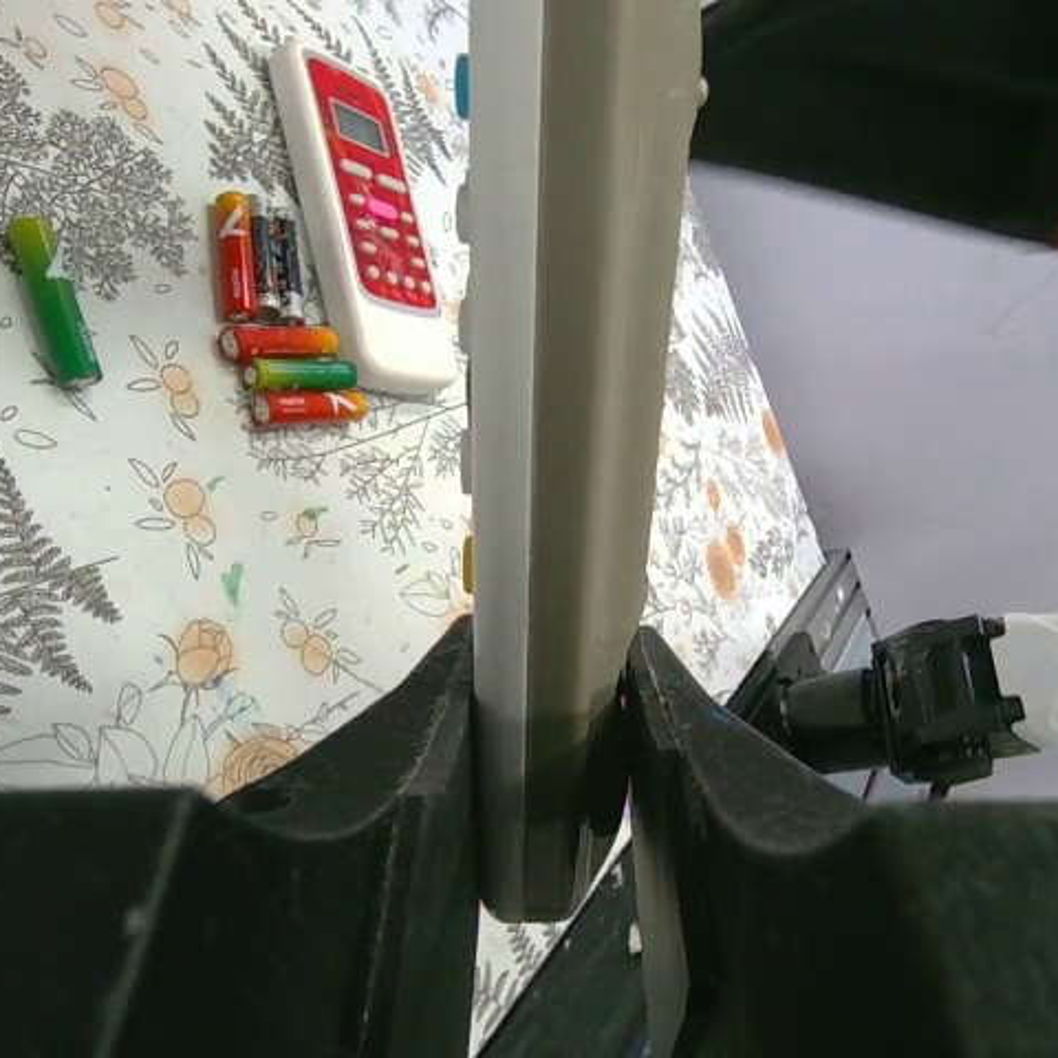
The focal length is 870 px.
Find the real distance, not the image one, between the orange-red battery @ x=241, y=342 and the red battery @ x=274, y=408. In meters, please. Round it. It's about 0.02 meters.
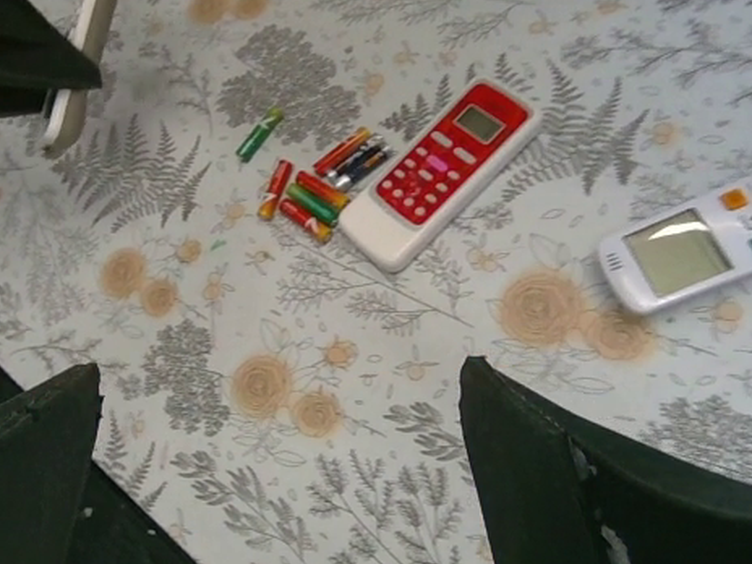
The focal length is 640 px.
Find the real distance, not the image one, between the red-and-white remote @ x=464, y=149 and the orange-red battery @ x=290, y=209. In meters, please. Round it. It's about 0.12 meters.
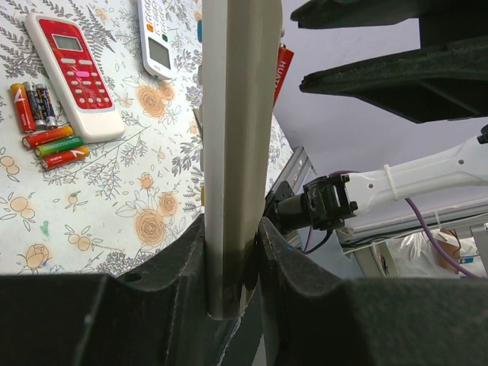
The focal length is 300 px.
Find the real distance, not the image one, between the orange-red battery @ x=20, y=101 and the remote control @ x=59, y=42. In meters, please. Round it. It's about 0.08 meters.
